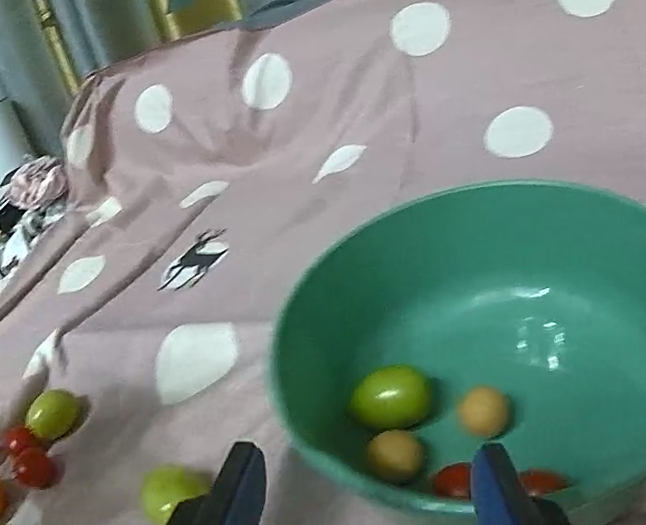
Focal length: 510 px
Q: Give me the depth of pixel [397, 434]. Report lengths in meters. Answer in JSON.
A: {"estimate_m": 0.234}
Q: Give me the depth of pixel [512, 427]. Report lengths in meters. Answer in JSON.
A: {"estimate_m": 0.234}
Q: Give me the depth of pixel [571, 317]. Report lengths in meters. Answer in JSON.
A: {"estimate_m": 0.270}
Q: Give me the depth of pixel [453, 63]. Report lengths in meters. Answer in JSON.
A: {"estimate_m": 0.531}
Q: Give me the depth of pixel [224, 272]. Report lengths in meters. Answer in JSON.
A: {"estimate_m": 0.461}
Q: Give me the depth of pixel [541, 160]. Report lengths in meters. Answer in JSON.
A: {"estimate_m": 0.446}
